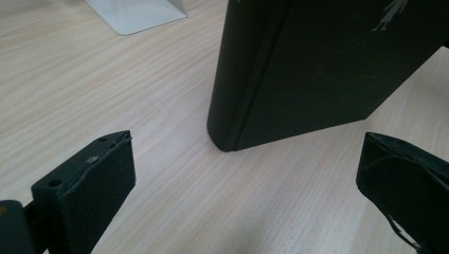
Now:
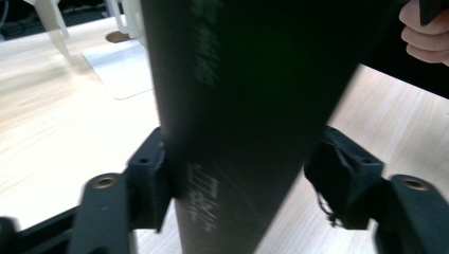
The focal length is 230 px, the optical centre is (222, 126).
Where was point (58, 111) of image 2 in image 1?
[53, 45]
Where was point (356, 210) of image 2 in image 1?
moved
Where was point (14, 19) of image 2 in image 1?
out of view
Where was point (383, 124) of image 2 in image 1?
hidden
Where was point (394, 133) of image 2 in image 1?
hidden
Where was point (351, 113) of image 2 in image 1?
hidden
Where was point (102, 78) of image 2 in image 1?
[98, 12]
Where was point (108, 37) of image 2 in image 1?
out of view
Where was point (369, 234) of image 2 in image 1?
hidden
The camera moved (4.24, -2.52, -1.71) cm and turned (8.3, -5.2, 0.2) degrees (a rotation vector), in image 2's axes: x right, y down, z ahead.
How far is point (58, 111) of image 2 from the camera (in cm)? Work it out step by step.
Match in image 1: (53, 45)
Lens distortion: small
Without the rotation = (53, 45) rotated by (-8.3, 5.2, -0.2) degrees = (88, 85)
Parallax in x = 88 - 58 = 30 px
Pixels from centre = 88 - 222 = -134 px
Depth = (focal length · move right - pixels from centre · move ahead) / parallax = (230 · 4.24 - (-134) · (-1.71)) / 30 = (975.2 - 229.14) / 30 = 746.06 / 30 = 24.9 cm
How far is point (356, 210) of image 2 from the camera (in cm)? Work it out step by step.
Match in image 1: it moved, so can't triangulate
Estimated depth ≈ 7.3 cm
